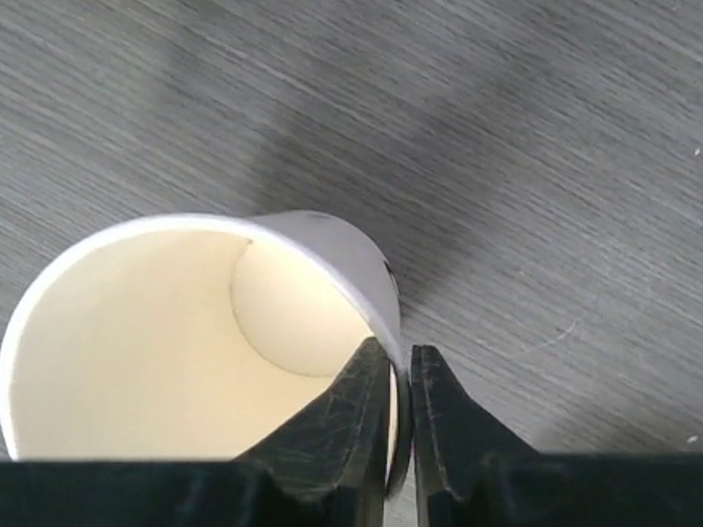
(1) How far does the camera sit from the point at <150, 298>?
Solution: 18.6 cm
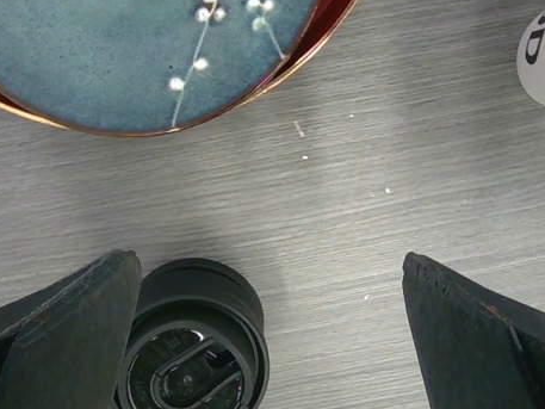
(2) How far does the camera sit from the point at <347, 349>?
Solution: 31.8 cm
